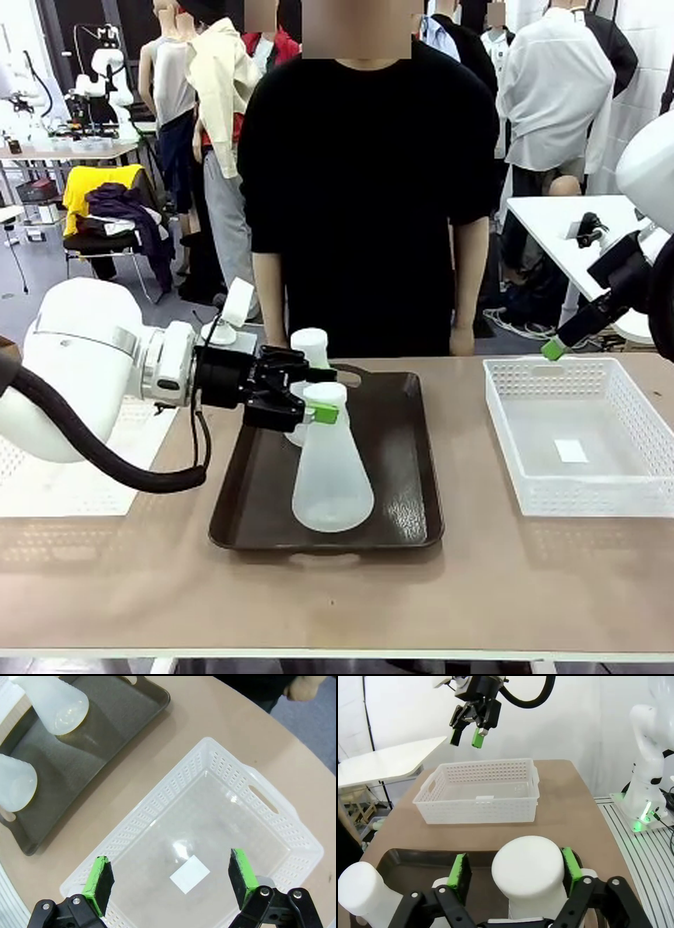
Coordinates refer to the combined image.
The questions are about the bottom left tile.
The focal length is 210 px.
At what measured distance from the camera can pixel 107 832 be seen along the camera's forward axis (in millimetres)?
327

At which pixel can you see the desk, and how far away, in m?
(224,718), 0.331 m

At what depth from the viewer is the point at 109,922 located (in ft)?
0.882

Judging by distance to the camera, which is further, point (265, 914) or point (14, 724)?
point (14, 724)

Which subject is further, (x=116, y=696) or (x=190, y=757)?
(x=116, y=696)

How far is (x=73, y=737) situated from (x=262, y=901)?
0.404 m

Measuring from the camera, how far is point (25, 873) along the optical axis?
1.114ft

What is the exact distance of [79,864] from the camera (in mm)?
326

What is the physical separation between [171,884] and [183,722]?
26.4 cm

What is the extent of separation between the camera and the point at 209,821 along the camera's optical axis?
0.305 metres

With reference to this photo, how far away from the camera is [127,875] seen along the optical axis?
0.309m

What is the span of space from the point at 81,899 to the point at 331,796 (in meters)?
0.383

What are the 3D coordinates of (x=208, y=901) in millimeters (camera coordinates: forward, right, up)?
(285, 61, -149)

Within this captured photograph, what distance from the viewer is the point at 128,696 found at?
1.186 ft

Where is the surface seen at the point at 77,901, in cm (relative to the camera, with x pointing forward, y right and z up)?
(8.8, -4.5, -4.9)

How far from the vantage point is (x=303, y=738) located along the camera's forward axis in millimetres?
1194

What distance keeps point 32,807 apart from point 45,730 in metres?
0.171

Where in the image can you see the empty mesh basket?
(259, 810)

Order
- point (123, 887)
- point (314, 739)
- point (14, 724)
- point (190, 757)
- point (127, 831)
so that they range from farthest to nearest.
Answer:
point (314, 739)
point (14, 724)
point (123, 887)
point (127, 831)
point (190, 757)
